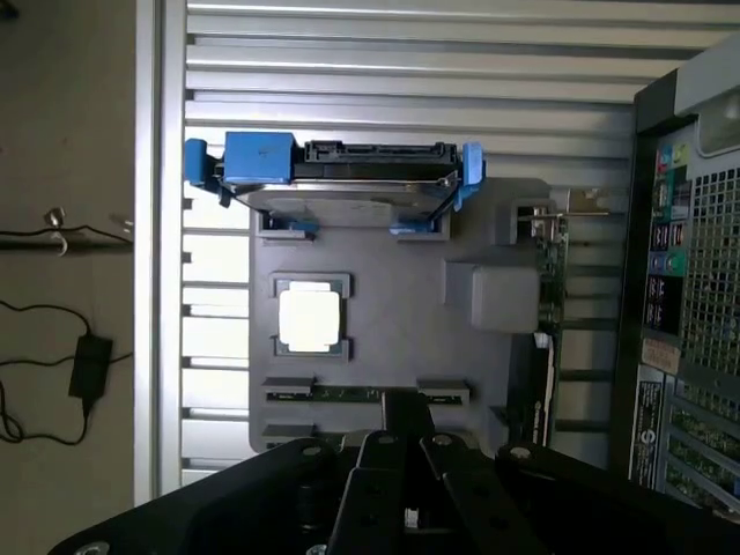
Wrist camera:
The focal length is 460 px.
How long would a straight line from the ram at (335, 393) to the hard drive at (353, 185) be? Approximately 194 mm.
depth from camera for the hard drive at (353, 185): Approximately 187 mm.
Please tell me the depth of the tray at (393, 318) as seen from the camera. Approximately 335 mm.
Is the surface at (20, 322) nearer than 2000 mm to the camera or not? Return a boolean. True
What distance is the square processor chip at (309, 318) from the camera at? Approximately 323 mm.
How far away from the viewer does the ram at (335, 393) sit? Approximately 337 mm.
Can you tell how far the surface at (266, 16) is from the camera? Approximately 331 mm.
